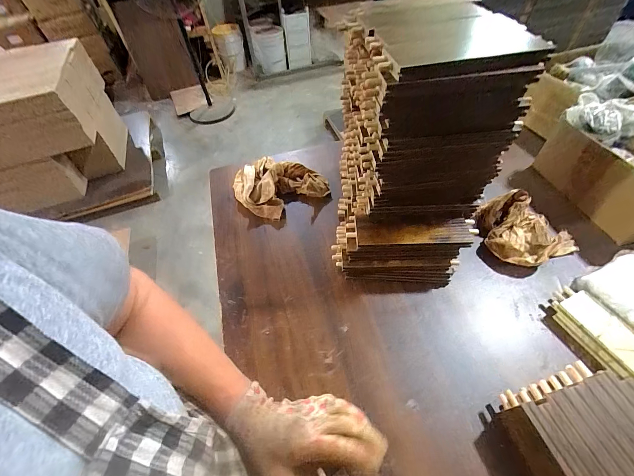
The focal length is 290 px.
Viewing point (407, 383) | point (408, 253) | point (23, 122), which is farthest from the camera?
point (23, 122)

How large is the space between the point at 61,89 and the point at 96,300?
1.90 meters

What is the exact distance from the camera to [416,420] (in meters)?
0.38

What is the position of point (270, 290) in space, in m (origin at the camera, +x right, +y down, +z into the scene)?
(-0.082, 0.092, 0.503)

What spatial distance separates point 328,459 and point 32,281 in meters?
0.30

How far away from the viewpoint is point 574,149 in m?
0.54

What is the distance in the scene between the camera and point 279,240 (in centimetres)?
57.8

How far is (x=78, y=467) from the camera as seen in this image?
0.477 ft

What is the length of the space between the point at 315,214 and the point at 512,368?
421 mm

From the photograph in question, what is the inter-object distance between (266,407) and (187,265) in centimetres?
138.9

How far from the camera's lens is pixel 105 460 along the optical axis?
156 millimetres

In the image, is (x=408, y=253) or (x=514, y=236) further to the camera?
(x=514, y=236)

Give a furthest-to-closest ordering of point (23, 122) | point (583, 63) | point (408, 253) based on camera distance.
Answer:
point (23, 122), point (583, 63), point (408, 253)

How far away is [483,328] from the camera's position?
445 millimetres

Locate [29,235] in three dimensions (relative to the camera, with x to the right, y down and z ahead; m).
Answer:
(-0.204, -0.002, 0.203)

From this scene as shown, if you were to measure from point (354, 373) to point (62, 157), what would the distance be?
2.02m

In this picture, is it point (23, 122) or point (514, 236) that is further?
point (23, 122)

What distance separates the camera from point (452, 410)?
38.0 cm

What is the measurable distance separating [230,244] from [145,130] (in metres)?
2.43

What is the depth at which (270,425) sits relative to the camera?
324 mm

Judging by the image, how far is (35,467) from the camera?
0.427 feet

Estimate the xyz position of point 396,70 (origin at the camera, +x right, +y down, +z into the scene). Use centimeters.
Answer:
(8.5, -17.8, 30.6)

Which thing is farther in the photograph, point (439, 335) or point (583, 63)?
point (583, 63)
